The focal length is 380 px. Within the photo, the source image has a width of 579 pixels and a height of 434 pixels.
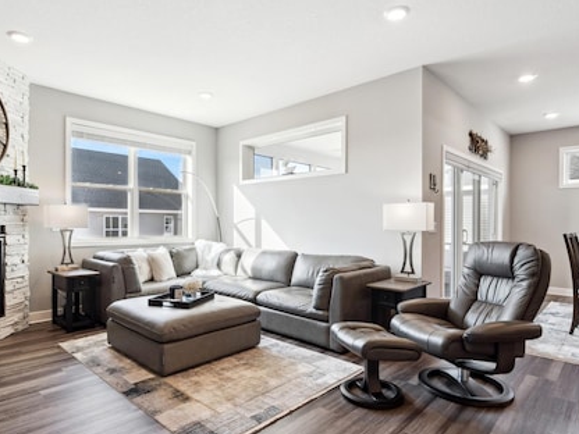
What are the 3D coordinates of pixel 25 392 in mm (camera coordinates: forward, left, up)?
(2512, 1838, -1227)

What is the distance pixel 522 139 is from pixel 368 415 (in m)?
6.68

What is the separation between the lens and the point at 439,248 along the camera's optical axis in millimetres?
4475

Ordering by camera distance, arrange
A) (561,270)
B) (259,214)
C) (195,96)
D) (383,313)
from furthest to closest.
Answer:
(561,270) → (259,214) → (195,96) → (383,313)

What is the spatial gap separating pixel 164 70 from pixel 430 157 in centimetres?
300

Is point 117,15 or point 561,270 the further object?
point 561,270

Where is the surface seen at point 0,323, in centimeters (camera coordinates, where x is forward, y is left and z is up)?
(368, 295, -109)

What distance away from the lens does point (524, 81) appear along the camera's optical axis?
4.66m

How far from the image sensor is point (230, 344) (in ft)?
10.8

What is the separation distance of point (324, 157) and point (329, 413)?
6.51m

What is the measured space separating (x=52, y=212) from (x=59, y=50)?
1717mm

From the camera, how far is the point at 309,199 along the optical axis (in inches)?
201

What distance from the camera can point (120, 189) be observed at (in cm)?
526

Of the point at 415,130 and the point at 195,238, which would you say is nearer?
the point at 415,130

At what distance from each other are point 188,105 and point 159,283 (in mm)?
2441

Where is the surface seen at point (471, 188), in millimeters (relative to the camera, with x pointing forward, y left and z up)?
(5784, -2599, 402)

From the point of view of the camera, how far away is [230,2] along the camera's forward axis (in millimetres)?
2859

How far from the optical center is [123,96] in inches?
191

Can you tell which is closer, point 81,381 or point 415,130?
point 81,381

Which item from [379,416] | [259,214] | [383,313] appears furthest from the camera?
[259,214]

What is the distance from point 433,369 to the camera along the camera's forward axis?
309 centimetres

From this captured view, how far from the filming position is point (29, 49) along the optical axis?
11.5ft

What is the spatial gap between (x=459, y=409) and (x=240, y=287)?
2563 millimetres
